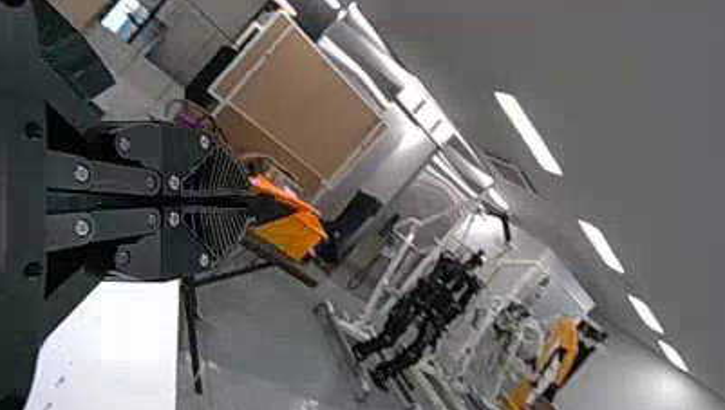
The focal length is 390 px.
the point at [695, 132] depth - 244.2 centimetres.
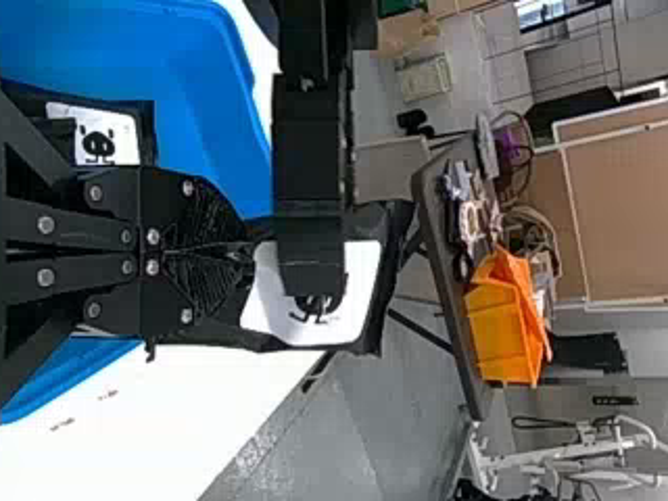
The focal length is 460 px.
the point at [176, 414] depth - 43.4 centimetres.
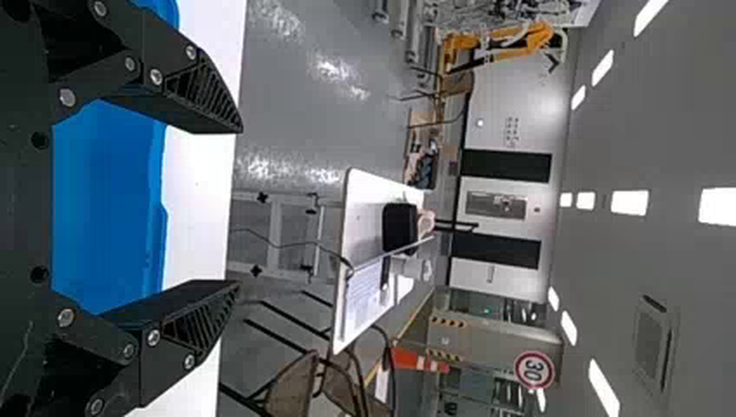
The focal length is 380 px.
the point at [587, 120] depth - 756.1 centimetres.
